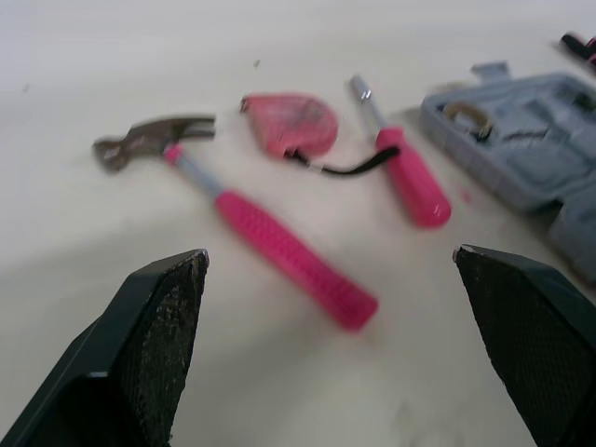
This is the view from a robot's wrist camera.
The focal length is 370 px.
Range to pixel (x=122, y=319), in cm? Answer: 6.2 cm
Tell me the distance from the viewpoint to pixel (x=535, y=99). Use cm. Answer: 31.3 cm
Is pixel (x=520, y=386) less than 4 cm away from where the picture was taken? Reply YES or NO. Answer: NO
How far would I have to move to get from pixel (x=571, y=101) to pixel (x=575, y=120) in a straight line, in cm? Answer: 4.0 cm
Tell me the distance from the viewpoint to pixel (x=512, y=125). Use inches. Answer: 10.9 in
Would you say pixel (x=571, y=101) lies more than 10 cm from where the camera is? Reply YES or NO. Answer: YES
